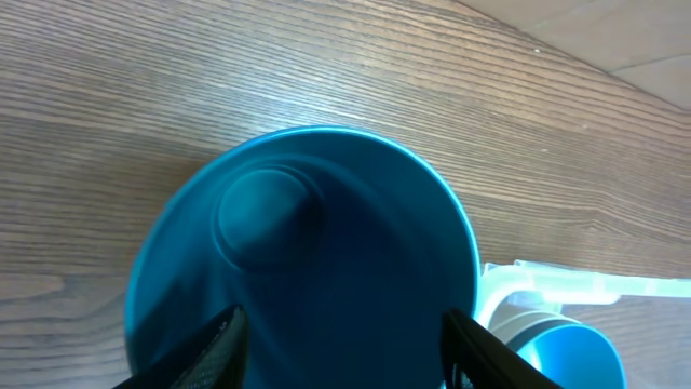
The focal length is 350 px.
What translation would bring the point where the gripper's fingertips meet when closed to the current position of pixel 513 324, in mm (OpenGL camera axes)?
(113, -53, -140)

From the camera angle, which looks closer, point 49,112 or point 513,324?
point 49,112

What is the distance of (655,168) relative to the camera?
0.45m

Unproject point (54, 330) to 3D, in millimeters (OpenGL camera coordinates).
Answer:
(-172, -79, -203)

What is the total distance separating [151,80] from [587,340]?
0.35m

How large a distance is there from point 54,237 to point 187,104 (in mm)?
109

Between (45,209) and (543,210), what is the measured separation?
414mm

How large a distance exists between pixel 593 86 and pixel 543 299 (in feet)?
0.93

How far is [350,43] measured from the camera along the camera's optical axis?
26.6 cm

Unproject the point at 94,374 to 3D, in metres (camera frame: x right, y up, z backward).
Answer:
(-0.155, -0.110, -0.213)

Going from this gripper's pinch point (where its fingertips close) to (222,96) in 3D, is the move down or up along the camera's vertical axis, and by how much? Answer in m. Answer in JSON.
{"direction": "up", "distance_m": 0.099}

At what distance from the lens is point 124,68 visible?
208 millimetres

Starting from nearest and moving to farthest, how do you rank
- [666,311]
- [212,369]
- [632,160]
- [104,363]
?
[212,369] < [104,363] < [632,160] < [666,311]

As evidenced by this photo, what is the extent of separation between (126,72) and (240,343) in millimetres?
195

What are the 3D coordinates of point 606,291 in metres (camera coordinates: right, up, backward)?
(0.142, -0.052, -0.189)

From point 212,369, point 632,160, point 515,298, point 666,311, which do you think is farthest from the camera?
point 666,311

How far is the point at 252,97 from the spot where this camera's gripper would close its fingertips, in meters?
0.19

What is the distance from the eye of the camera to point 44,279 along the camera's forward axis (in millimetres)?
200

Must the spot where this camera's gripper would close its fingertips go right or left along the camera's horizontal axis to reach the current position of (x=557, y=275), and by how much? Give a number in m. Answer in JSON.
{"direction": "right", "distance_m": 0.109}

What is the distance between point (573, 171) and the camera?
380 mm

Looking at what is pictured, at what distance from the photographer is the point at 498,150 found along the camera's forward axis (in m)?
0.33

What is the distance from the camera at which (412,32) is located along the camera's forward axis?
0.941 ft

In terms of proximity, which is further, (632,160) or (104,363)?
(632,160)

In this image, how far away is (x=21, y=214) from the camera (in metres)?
0.19

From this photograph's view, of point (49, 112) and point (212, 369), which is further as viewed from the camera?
point (49, 112)

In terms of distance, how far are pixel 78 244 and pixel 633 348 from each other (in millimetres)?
612

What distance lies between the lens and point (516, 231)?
1.156 feet
